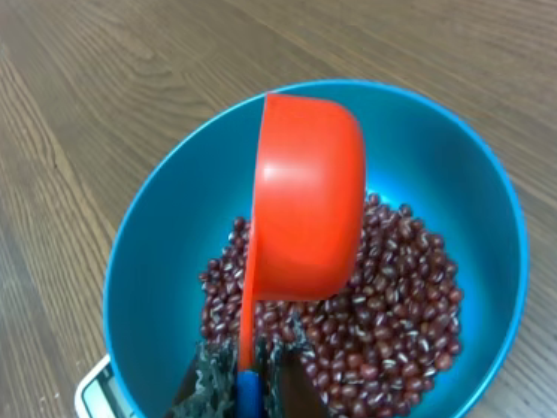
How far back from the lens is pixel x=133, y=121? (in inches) 16.5
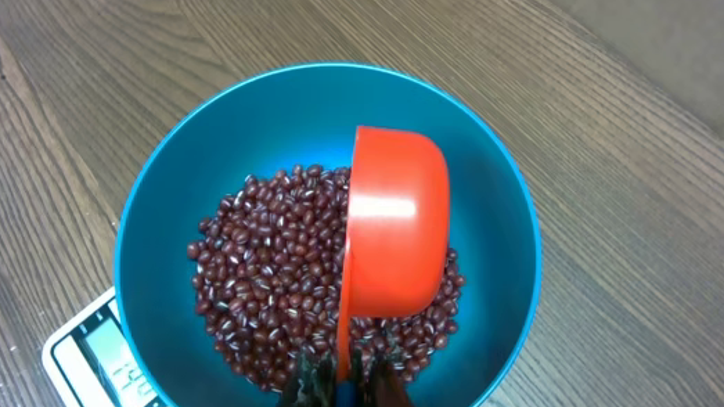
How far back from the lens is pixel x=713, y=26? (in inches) 11.6
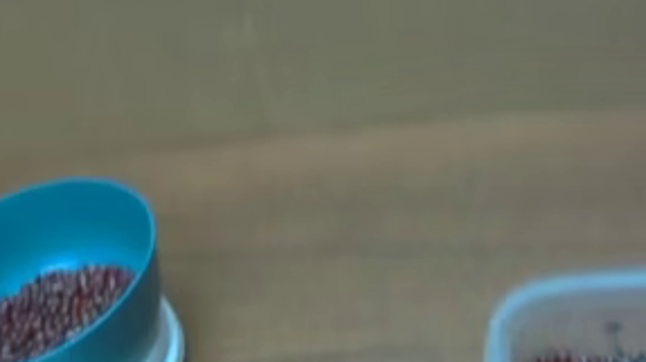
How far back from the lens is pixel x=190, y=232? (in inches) 22.8
